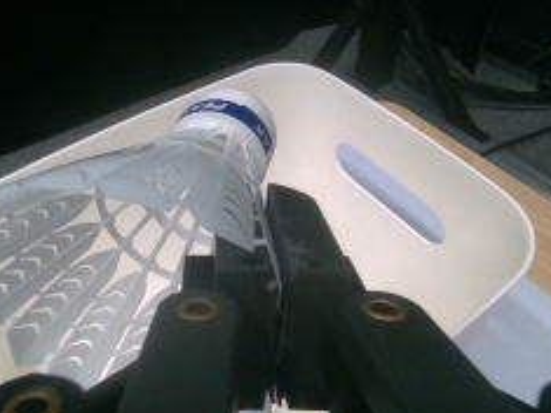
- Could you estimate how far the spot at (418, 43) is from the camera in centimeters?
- about 140.0 cm
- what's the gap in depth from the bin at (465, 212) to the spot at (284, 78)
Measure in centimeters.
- about 4.7 cm
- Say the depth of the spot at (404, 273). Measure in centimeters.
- about 31.7 cm
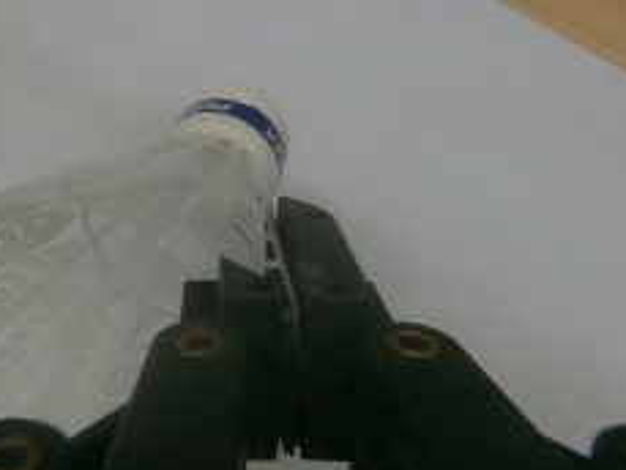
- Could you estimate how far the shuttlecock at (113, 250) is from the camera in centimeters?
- about 13.6 cm
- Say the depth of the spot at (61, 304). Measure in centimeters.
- about 14.2 cm
